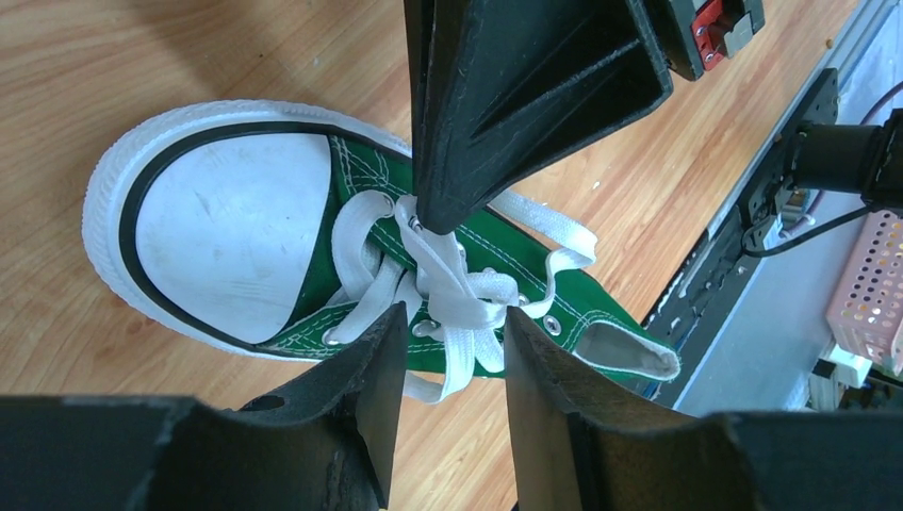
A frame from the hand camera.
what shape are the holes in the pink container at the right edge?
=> small and round
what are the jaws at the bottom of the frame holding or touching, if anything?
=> looks like a white shoelace
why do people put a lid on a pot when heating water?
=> It keeps the heat in so the water boils faster.
Where does the white toe cap near (x=229, y=234) sit, left or right, with respect to the gripper?
=> left
How far does the TCP still need to travel forward to reach the level of the white toe cap near (x=229, y=234)? (in centimeters) Number only.
=> 0.7
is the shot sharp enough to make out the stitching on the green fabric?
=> Yes, the stitching is in clear focus.
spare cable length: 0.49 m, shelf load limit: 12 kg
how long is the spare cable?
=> 0.49 m
